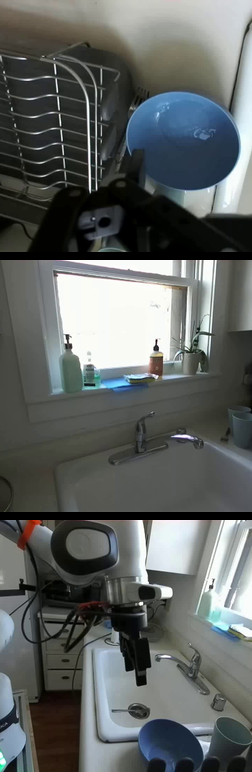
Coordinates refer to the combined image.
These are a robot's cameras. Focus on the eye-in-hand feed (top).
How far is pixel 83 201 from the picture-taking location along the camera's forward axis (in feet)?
0.35

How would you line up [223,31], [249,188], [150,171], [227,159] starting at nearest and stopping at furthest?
[223,31]
[227,159]
[150,171]
[249,188]

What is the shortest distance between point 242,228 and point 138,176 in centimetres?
5.6

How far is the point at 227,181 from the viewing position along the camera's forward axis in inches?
16.97

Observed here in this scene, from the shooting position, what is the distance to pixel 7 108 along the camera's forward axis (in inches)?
18.94

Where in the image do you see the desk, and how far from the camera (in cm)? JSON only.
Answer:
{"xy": [178, 63], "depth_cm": 37.9}

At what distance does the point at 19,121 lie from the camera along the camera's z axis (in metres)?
0.49

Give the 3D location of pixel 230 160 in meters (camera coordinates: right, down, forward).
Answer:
(0.155, 0.051, 0.365)

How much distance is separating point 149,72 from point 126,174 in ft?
0.97

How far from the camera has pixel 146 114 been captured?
1.307ft

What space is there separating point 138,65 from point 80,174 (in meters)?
0.25

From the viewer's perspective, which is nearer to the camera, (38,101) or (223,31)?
(223,31)

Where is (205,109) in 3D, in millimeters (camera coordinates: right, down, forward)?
(126, -27, 393)

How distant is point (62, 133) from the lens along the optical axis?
477 millimetres

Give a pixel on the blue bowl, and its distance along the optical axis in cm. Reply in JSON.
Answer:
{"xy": [185, 140], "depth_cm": 43.6}

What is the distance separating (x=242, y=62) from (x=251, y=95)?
0.05 m

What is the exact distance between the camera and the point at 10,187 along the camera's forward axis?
1.888 ft

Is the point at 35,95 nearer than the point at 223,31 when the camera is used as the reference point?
No

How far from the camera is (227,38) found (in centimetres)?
33.9
